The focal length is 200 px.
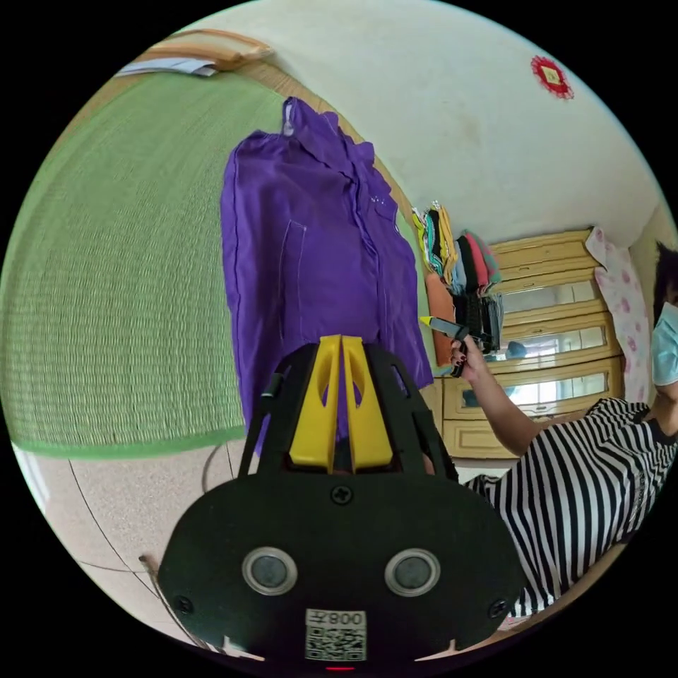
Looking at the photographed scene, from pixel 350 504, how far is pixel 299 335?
20.1 centimetres

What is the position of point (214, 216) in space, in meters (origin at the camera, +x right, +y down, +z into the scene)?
(-0.140, -0.144, 0.166)

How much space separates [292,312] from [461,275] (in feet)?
4.432

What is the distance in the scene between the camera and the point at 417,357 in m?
0.496

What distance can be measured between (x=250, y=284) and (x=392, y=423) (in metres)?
0.176

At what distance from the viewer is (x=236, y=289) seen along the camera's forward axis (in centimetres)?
17.6

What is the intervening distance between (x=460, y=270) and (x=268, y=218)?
1.368m

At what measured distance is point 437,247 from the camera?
0.888 m

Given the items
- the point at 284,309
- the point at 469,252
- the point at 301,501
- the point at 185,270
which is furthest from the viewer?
the point at 469,252

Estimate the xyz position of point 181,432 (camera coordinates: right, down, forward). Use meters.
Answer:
(-0.139, 0.074, 0.131)

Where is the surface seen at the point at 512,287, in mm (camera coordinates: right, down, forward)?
(1450, -500, 1276)

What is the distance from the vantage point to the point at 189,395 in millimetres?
143

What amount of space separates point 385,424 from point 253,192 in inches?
10.07

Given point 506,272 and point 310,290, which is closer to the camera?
point 310,290

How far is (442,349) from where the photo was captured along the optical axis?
2.680 feet

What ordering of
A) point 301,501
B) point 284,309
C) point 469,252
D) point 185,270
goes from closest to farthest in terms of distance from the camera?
point 301,501, point 185,270, point 284,309, point 469,252

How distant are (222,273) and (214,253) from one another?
0.97 inches

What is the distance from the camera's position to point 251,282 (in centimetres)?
17.8

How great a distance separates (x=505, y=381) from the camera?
131.4 cm

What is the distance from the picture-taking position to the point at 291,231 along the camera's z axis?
0.227m

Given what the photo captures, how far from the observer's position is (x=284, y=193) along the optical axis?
8.20 inches

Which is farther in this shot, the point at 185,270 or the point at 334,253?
the point at 334,253

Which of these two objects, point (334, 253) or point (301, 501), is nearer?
point (301, 501)
